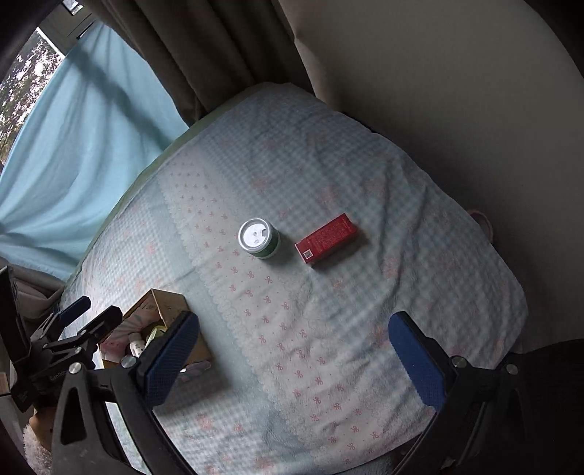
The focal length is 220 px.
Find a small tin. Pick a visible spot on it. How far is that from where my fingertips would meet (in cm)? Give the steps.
Where the fingertips would meet: pixel (294, 311), depth ≈ 12.9 cm
Small tin: pixel (258, 236), depth ≈ 39.8 cm
Forward = object depth - fingertip depth = 39.8 - 12.9 = 26.9 cm
Right of the fingertips ≈ -6.2 cm
Down from the fingertips ≈ -6.1 cm
Total distance = sqrt(forward^2 + right^2 + down^2) = sqrt(26.9^2 + (-6.2)^2 + (-6.1)^2) = 28.3 cm
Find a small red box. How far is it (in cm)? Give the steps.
Location: (339, 231)
Edge pixels: (300, 255), (352, 223)
Span in the image = sqrt((352 - 300)^2 + (255 - 223)^2) = 61 px
Actual span ≈ 10.3 cm
Depth = focal length * actual span / span in the image = 220 * 10.3 / 61 = 37.1 cm
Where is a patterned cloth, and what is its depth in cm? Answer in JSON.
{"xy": [307, 386], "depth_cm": 34.2}
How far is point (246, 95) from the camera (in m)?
0.617
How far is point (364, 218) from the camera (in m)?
0.397
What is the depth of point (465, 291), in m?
0.305
